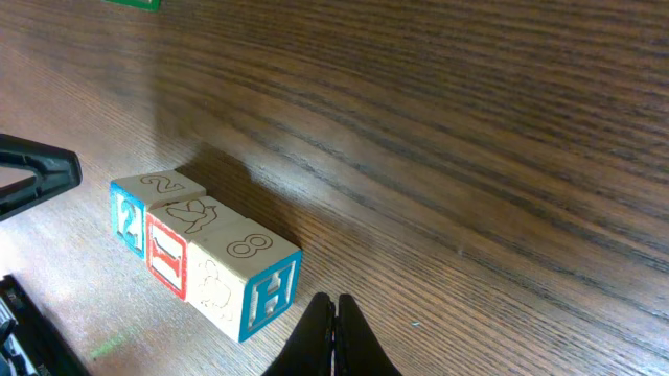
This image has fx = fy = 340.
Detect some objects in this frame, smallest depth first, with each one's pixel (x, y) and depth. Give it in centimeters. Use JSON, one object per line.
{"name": "white alphabet block", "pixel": [243, 276], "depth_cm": 11.4}
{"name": "white alphabet block", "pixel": [169, 228], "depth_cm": 13.2}
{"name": "white alphabet block", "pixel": [132, 197], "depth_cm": 14.5}

